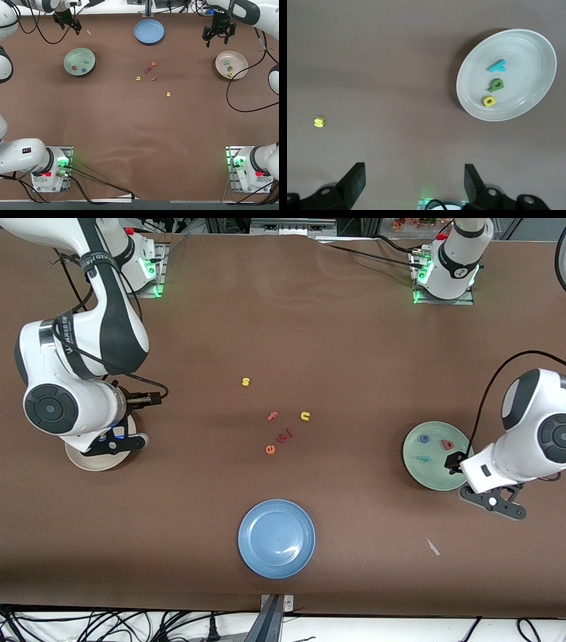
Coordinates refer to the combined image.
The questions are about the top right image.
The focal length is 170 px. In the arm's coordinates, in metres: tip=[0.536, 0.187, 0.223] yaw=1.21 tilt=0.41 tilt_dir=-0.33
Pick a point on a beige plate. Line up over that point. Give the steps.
Beige plate: pixel (530, 44)
Where the gripper would land: (419, 80)
Error right in the image ≈ 0.211 m
Error up in the image ≈ 0.074 m
Image right, in the arm's axes = (cos(yaw), sin(yaw)) = (cos(1.21), sin(1.21)) = (0.353, 0.936)
Image up, in the arm's axes = (-sin(yaw), cos(yaw)) = (-0.936, 0.353)
Move = error right × image right + error up × image up = 0.211 × (0.353, 0.936) + 0.074 × (-0.936, 0.353) = (0.005, 0.224) m
Target = tip + move = (0.536, 0.187) + (0.005, 0.224) = (0.541, 0.411) m
Length of the move = √(0.005² + 0.224²) = 0.224 m
Lined up already (within 0.02 m)? 0.224 ≥ 0.02, so no
